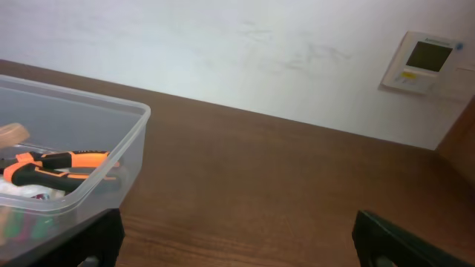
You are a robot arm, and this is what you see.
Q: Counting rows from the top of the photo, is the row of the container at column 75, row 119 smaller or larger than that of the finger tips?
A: smaller
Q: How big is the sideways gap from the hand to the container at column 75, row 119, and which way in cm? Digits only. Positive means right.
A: -22.2
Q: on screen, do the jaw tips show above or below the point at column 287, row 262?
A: above
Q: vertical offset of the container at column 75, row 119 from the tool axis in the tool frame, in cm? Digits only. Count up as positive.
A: -4.9
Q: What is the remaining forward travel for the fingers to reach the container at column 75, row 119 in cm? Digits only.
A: 23.4
